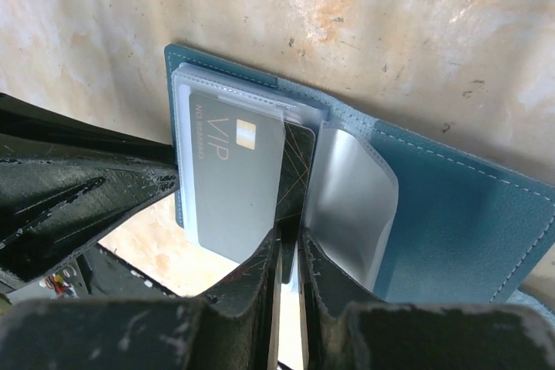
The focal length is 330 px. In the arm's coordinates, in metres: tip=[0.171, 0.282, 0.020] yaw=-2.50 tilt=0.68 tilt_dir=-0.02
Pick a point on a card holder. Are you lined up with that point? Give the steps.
Card holder: pixel (482, 217)
Going straight down, the gripper lands at: (300, 224)
Gap right in the picture ~ 0.071 m
Gap up in the picture ~ 0.030 m
Picture right, in the arm's axes = (cos(yaw), sin(yaw)) = (cos(-2.50), sin(-2.50)) = (-0.801, -0.598)
Picture up, in the arm's axes = (-sin(yaw), cos(yaw)) = (0.598, -0.801)
Move = gap right * picture right + gap up * picture up = 0.071 * (-0.801, -0.598) + 0.030 * (0.598, -0.801) = (-0.039, -0.066) m
New position = tip + move = (0.171, 0.282) + (-0.039, -0.066) = (0.132, 0.216) m
Distance to move = sqrt((-0.039)**2 + (-0.066)**2) = 0.077 m
Lined up (within 0.02 m)? 0.077 >= 0.02, so no
